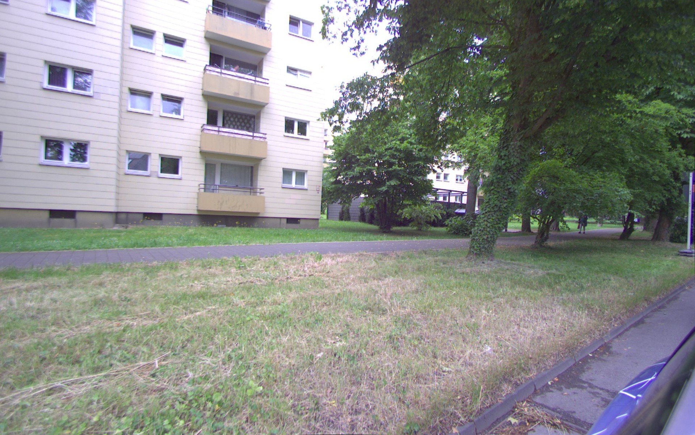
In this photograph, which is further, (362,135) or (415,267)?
(362,135)

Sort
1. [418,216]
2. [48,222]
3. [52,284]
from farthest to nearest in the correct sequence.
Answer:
[418,216] → [48,222] → [52,284]

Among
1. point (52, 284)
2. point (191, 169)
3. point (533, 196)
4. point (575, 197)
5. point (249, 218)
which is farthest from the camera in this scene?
point (249, 218)

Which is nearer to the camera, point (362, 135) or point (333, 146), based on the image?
point (362, 135)

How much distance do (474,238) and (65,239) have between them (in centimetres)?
1043

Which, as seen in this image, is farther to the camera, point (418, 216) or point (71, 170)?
point (418, 216)

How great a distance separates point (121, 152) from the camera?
609 inches

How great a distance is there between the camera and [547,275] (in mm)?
7252

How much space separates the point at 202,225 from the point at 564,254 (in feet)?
45.8

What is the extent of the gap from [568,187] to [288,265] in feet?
28.0

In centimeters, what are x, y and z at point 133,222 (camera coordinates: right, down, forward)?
(-921, 38, 1577)

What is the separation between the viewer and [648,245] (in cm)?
1558

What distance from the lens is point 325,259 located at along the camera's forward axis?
8165 millimetres

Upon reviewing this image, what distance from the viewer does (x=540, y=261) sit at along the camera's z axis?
9025 millimetres

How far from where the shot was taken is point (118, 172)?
15.4m

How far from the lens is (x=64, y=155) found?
13444 mm

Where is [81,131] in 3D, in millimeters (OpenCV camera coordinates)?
(-9850, -2980, 13568)

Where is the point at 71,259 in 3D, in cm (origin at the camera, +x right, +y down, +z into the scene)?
(-501, 82, 663)

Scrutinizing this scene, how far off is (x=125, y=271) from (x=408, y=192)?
13.8 meters

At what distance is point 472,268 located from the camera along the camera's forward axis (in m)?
7.61

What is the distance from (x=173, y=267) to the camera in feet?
21.8

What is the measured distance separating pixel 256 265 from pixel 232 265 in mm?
457

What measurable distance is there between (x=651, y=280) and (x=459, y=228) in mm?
12166
